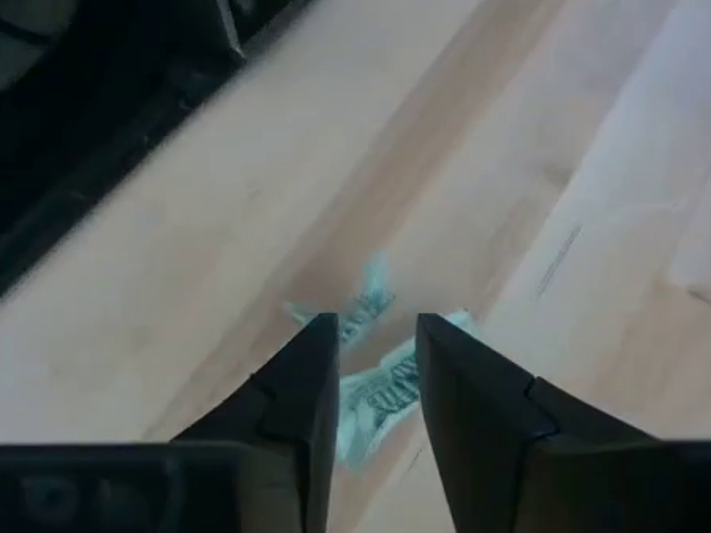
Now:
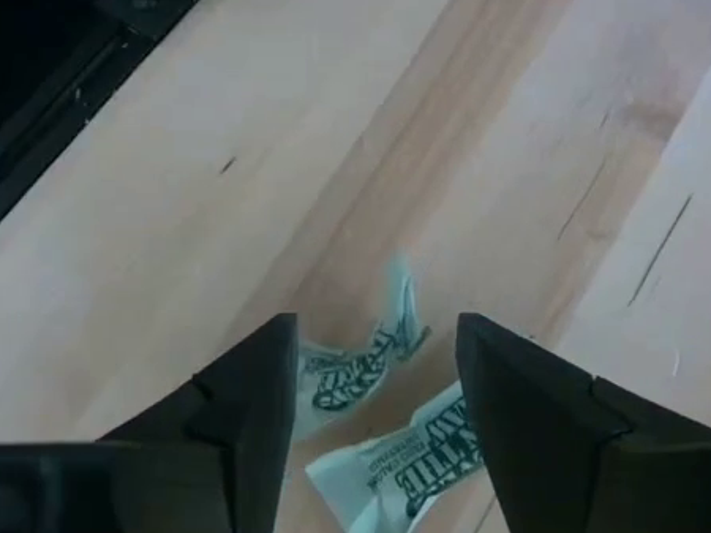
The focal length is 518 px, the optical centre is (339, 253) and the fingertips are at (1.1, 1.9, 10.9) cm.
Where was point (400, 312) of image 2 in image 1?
[375, 290]
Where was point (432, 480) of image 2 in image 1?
[394, 401]
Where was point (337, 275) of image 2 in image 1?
[332, 266]
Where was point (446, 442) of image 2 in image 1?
[404, 378]
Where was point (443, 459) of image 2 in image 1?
[402, 388]
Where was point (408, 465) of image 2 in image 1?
[376, 392]
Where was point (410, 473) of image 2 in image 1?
[377, 397]
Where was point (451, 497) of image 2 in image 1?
[406, 421]
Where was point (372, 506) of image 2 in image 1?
[351, 422]
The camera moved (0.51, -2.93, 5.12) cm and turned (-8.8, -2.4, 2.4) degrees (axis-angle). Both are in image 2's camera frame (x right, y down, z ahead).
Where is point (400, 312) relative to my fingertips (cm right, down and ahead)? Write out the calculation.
In image 1: (375, 290)
Lens distortion: small
Without the rotation = (375, 290) rotated by (8.8, 2.4, -2.4) degrees = (397, 208)
Parallax in y = 208 - 312 = -104 px
Pixels from centre = 208 - 253 = -45 px
Depth = (focal length * move down - pixels from centre * move ahead) / parallax = (518 * (-2.93) - (-45) * 5.12) / (-104) = (-1517.74 - (-230.4)) / (-104) = -1287.34 / (-104) = 12.4 cm
Right of the camera = (x - centre x) * depth / focal length = (400 - 339) * 12.4 / 518 = 1.5 cm
Down from the camera = (y - centre y) * depth / focal length = (312 - 253) * 12.4 / 518 = 1.4 cm
Offset = (right, down, depth) - fingertips = (1.5, 1.4, 12.4) - (1.1, 1.9, 10.9) = (0.4, -0.5, 1.5) cm
Would closing now pinch that exact spot? no
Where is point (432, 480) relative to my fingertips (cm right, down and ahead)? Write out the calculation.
In image 1: (394, 401)
Lens distortion: small
Without the rotation = (394, 401) rotated by (8.8, 2.4, -2.4) degrees = (418, 316)
Parallax in y = 316 - 480 = -164 px
Pixels from centre = 316 - 253 = 63 px
Depth = (focal length * move down - pixels from centre * move ahead) / parallax = (518 * (-2.93) - 63 * 5.12) / (-164) = (-1517.74 - 322.56) / (-164) = -1840.3 / (-164) = 11.2 cm
Right of the camera = (x - centre x) * depth / focal length = (432 - 339) * 11.2 / 518 = 2.0 cm
Down from the camera = (y - centre y) * depth / focal length = (480 - 253) * 11.2 / 518 = 4.9 cm
Offset = (right, down, depth) - fingertips = (2.0, 4.9, 11.2) - (1.1, 1.9, 10.9) = (0.9, 3.0, 0.3) cm
Would closing now pinch that exact spot? no
